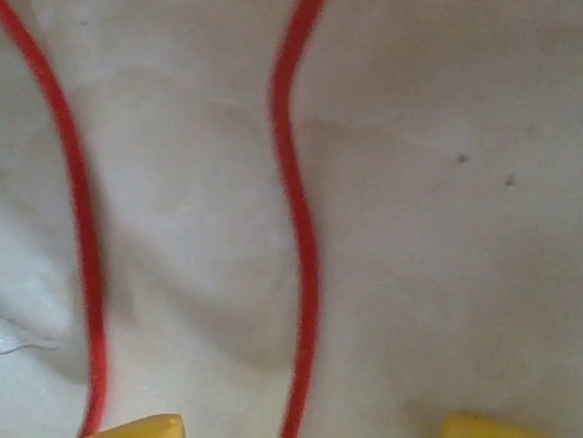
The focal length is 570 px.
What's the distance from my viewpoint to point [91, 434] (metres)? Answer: 0.105
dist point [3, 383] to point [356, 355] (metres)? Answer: 0.068
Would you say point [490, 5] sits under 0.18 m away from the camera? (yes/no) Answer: Yes.
